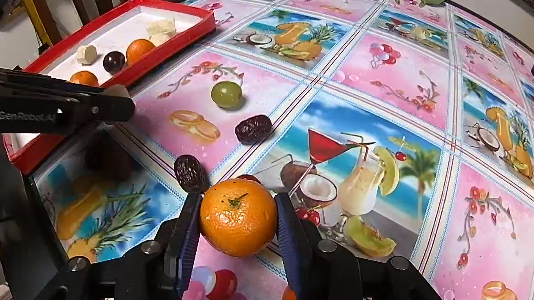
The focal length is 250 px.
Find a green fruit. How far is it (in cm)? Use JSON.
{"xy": [226, 92], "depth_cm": 20.5}
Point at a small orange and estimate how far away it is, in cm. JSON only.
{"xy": [237, 210], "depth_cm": 9.8}
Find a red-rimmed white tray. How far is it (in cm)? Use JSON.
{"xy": [124, 24], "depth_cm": 38.0}
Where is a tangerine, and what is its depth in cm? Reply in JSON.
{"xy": [140, 46], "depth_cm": 25.0}
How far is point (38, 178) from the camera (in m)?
0.187
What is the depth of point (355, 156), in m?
0.169
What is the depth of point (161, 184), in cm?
17.3
